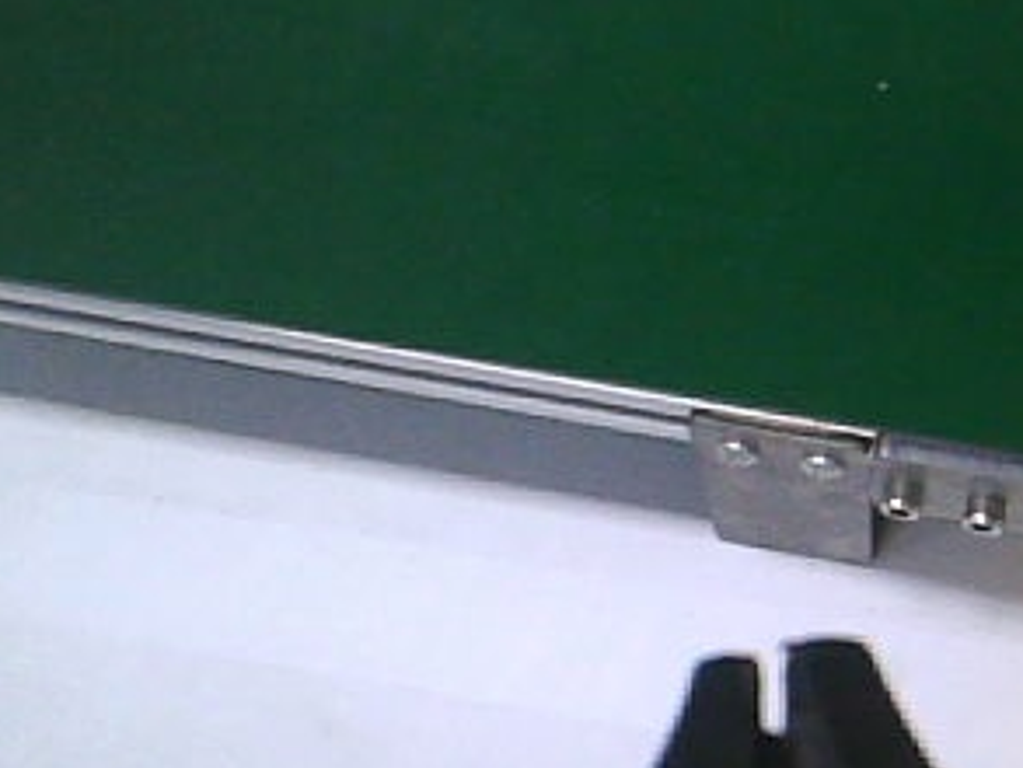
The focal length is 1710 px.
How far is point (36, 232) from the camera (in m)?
0.323
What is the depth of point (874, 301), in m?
0.311
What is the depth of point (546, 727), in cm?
35.3
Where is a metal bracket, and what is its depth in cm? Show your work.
Location: (783, 480)
Edge pixels: (703, 476), (867, 494)
Span in pixels = sqrt((867 - 703)**2 + (494 - 476)**2) = 165 px
True span ~ 3.2 cm
Distance from the camera = focal length * true span / span in pixels = 1710 * 3.2 / 165 = 33.2 cm
